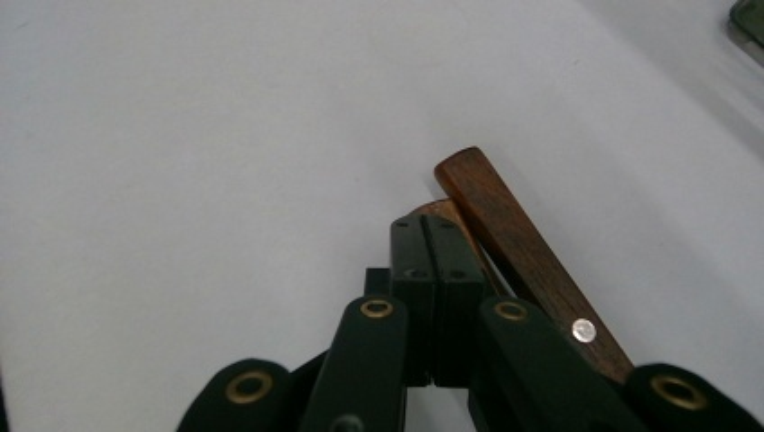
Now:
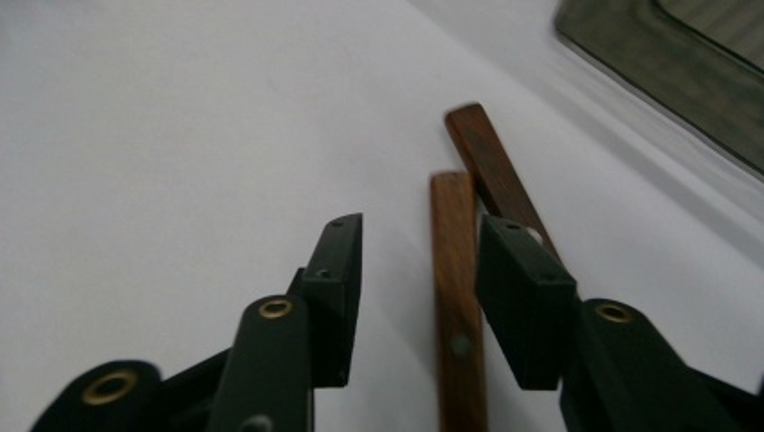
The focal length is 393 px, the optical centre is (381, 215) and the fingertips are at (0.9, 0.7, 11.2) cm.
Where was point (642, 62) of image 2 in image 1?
out of view
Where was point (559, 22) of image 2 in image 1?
[739, 13]
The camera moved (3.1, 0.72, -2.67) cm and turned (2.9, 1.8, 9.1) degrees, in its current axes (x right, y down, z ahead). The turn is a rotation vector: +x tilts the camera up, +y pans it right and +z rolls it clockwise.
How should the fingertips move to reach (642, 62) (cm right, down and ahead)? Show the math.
Match in image 1: out of view, so can't triangulate
Depth ≈ 15.2 cm
Right of the camera = (x - centre x) * depth / focal length = (642 - 381) * 15.2 / 393 = 10.1 cm
Down from the camera = (y - centre y) * depth / focal length = (62 - 215) * 15.2 / 393 = -5.9 cm
From the fingertips = (right, down, depth) - fingertips = (10.1, -5.9, 15.2) - (0.9, 0.7, 11.2) = (9.2, -6.6, 4.0) cm
Between the fingers? no
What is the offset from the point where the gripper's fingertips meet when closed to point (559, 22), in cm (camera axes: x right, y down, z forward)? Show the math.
Match in image 1: (739, 13)
Lens distortion: small
With the camera's turn undone = (739, 13) rotated by (-2.9, -1.8, -9.1) degrees = (675, -7)
Disparity in x = 675 - 559 = 116 px
Pixels from centre = 675 - 381 = 294 px
Depth = (focal length * move right - pixels from centre * move ahead) / disparity = (393 * 3.1 - 294 * (-2.67)) / 116 = (1218.3 - (-784.98)) / 116 = 2003.28 / 116 = 17.3 cm
Right of the camera ≈ 7.9 cm
Down from the camera ≈ -8.7 cm
From the fingertips = (right, down, depth) - fingertips = (7.9, -8.7, 17.3) - (0.9, 0.7, 11.2) = (7.0, -9.4, 6.1) cm
Between the fingers? no
